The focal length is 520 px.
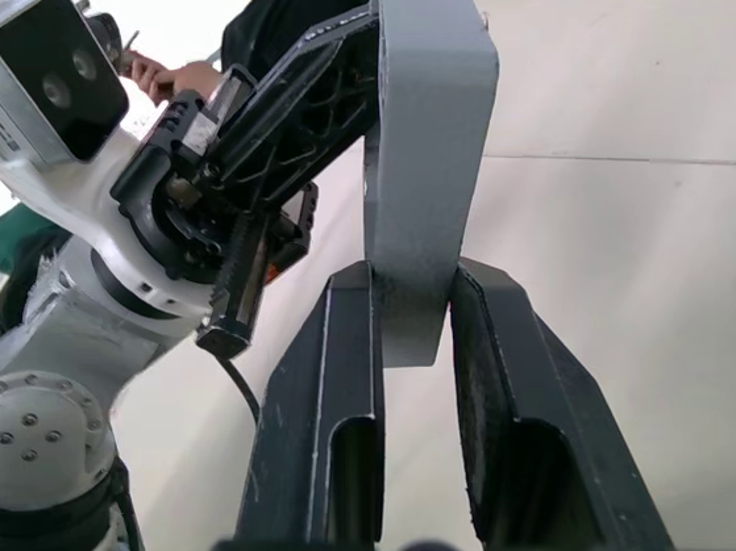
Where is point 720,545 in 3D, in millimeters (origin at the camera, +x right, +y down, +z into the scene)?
(115, 88, 173)

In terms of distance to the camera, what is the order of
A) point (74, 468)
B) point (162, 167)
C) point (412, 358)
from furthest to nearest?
1. point (74, 468)
2. point (162, 167)
3. point (412, 358)

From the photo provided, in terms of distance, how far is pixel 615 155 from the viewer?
0.286 metres

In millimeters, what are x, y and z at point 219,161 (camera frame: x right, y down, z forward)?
(-43, -33, 144)

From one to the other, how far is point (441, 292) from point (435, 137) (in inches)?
1.17

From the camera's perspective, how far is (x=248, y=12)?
0.938m

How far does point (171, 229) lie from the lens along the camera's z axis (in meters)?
0.152

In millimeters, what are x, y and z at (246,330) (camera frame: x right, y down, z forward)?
(-31, 14, 131)

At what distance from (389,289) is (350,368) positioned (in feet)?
0.095

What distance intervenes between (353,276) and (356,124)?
2.23 inches

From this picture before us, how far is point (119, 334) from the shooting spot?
18.6 centimetres

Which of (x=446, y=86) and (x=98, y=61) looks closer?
(x=446, y=86)

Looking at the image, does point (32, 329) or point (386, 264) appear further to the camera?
point (32, 329)

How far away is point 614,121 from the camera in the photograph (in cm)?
30.1

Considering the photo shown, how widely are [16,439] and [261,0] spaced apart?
937mm

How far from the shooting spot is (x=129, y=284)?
6.23 inches

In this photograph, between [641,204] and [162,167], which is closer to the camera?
[162,167]

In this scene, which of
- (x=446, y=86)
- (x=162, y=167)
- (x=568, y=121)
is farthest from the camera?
(x=568, y=121)

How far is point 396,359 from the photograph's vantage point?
0.350 feet

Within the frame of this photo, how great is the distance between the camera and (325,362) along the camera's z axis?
0.219 feet

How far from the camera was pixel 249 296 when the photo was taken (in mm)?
138

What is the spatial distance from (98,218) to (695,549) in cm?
21.9

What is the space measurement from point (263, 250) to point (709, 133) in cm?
23.0
